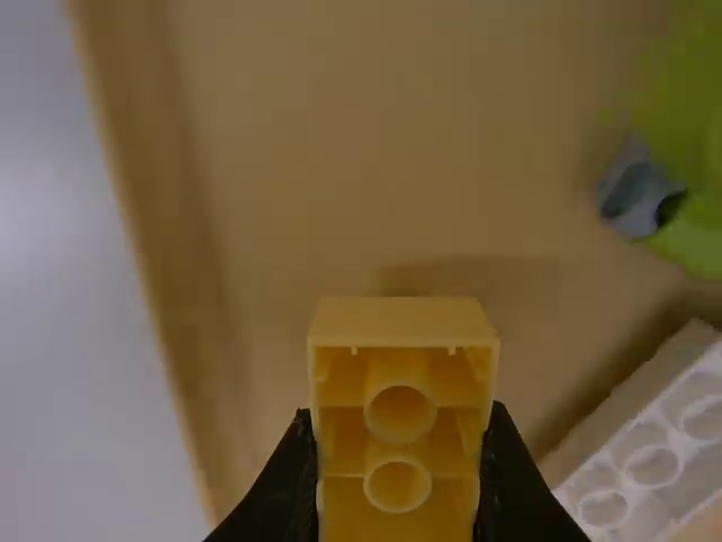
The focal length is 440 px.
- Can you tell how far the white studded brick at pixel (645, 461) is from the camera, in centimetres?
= 10.6
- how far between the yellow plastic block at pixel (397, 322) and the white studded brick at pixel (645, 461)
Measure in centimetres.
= 7.5
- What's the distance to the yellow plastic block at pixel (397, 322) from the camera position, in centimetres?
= 8.5
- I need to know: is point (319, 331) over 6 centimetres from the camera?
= yes
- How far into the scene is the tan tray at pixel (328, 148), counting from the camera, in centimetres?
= 9.6
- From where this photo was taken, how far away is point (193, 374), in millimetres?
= 115
